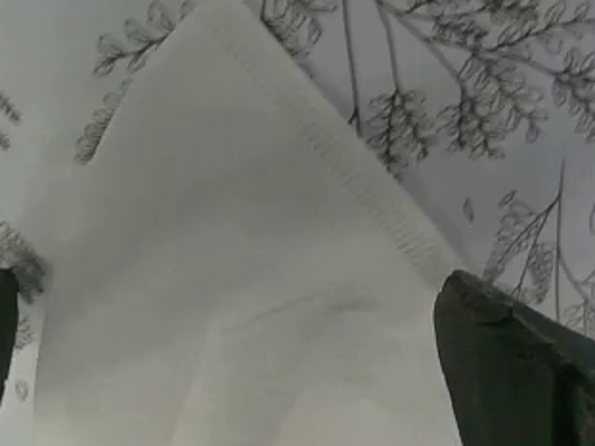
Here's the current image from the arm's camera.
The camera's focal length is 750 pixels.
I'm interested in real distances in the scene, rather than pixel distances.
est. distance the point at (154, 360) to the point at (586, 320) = 94 mm.
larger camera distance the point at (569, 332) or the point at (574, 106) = The point at (574, 106).
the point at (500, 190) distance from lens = 152 mm.
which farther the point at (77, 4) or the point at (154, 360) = The point at (154, 360).
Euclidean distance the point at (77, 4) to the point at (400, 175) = 68 mm.
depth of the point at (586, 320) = 169 mm.
